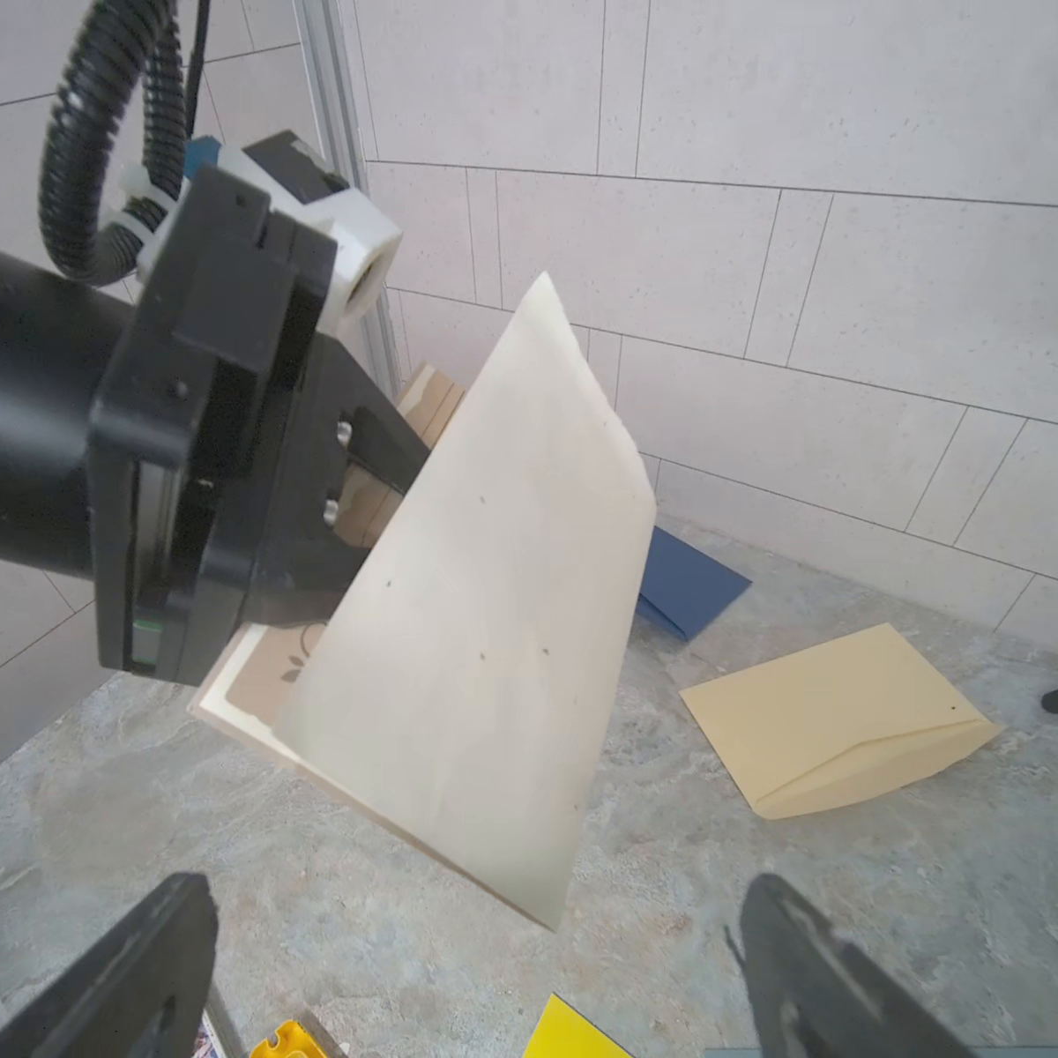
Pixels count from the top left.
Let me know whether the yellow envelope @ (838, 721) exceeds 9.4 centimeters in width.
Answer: Yes
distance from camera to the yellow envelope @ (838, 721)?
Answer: ~50.8 centimeters
